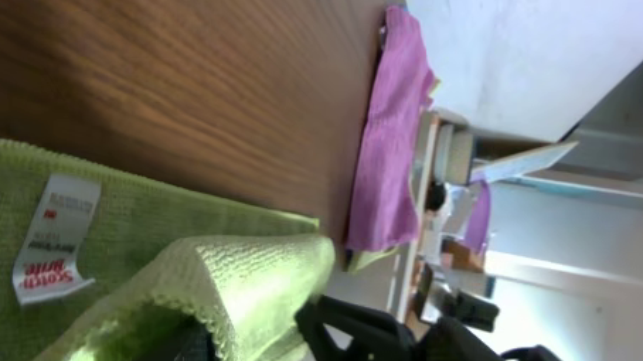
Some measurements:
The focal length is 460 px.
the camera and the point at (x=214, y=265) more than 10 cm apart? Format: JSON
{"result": true}

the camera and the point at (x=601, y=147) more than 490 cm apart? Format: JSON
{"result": false}

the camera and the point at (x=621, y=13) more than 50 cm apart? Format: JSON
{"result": true}

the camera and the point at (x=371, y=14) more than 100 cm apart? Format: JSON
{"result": false}

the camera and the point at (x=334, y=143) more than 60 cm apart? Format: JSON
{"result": false}

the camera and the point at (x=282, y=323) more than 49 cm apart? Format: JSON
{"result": false}

